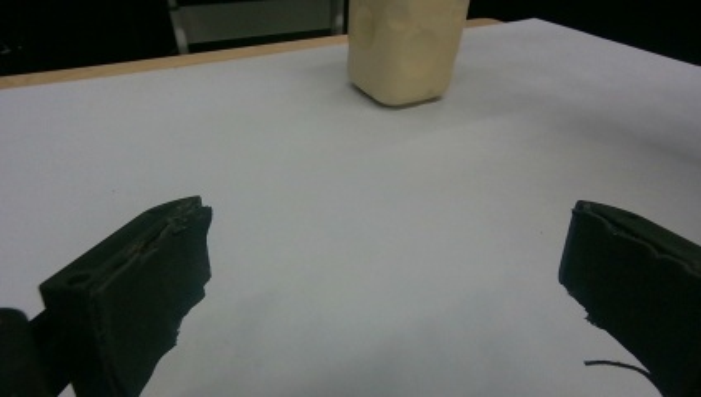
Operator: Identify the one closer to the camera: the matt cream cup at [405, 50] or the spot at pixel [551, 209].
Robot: The spot at pixel [551, 209], I think.
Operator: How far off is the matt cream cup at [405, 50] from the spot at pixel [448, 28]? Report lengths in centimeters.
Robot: Straight line: 4.3 cm.
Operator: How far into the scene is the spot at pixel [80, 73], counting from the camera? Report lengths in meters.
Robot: Roughly 0.396 m from the viewpoint.
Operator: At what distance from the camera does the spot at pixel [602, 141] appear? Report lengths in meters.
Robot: About 0.305 m.
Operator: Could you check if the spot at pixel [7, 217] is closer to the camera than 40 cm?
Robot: Yes
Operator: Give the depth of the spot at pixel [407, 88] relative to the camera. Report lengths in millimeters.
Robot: Approximately 316 mm.
